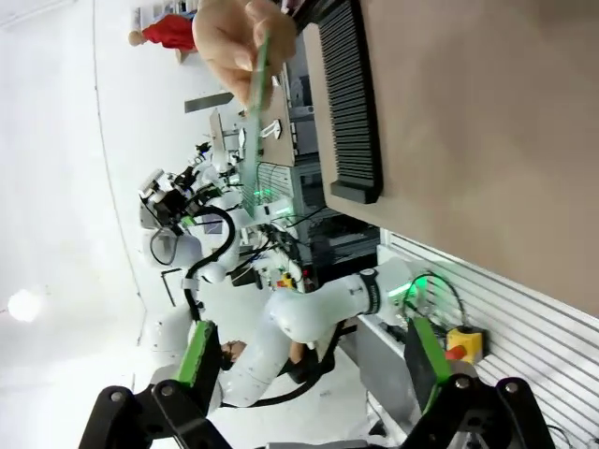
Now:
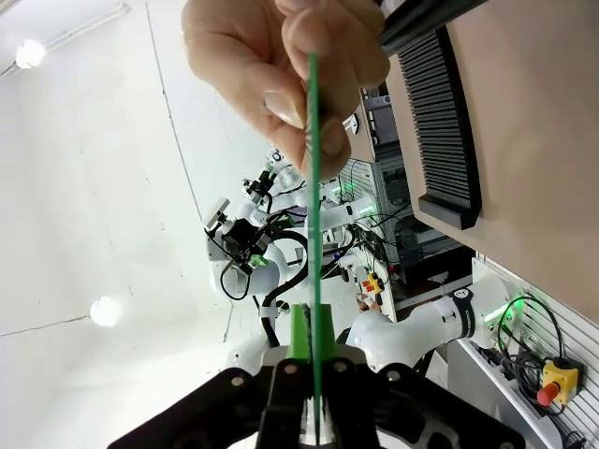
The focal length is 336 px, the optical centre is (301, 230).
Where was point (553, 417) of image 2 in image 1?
hidden
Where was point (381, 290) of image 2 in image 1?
[294, 288]
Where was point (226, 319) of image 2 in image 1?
[140, 324]
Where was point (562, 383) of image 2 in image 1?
[467, 345]
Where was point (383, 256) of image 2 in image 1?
[297, 256]
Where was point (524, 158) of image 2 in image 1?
[418, 140]
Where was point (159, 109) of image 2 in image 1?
[90, 105]
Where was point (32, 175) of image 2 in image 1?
out of view
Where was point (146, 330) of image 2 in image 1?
[61, 332]
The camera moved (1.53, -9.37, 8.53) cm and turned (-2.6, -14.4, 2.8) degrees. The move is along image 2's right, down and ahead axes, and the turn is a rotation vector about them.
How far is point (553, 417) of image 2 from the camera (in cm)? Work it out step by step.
Same point in image 1: hidden, so can't triangulate
Depth: about 55.5 cm
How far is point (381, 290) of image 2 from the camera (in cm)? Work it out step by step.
Same point in image 1: (294, 288)
Lens distortion: small
Corrected for the turn = (294, 288) rotated by (2.6, 14.4, -2.8) degrees = (382, 272)
Shift in y = 272 - 290 = -18 px
Pixels from centre = 272 - 230 = 42 px
Depth = (focal length * move down - pixels from centre * move ahead) / shift = (336 * (-9.37) - 42 * 8.53) / (-18) = (-3148.32 - 358.26) / (-18) = -3506.58 / (-18) = 194.8 cm
